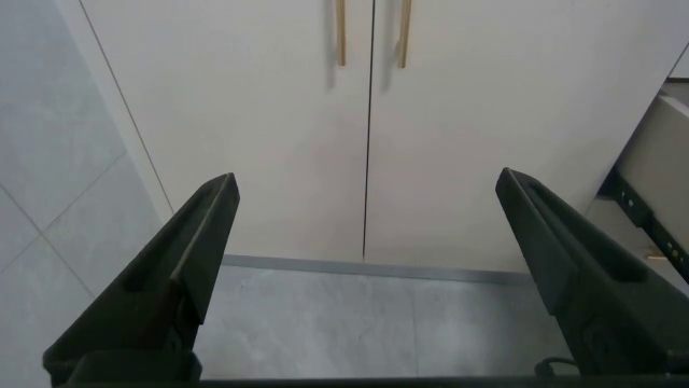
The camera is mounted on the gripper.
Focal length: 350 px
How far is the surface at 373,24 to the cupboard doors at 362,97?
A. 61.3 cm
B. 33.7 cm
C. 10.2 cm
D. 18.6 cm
C.
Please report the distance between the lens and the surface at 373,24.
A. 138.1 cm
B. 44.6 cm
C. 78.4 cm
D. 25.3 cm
B.
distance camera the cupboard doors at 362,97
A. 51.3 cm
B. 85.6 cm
A.
